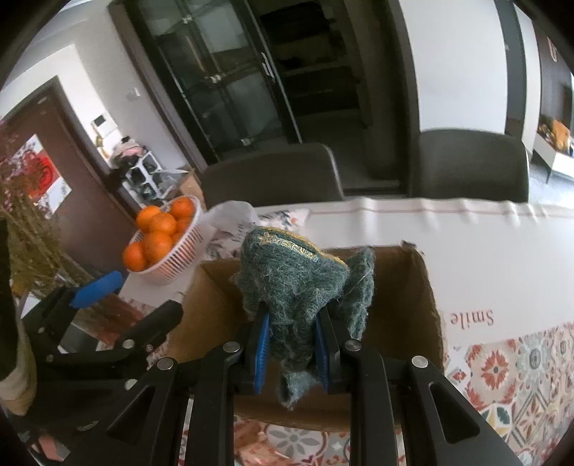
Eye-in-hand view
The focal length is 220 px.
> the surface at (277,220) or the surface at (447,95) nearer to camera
surface at (277,220)
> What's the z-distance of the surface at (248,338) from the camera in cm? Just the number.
8.8
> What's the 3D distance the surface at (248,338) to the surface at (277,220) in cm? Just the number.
31.3
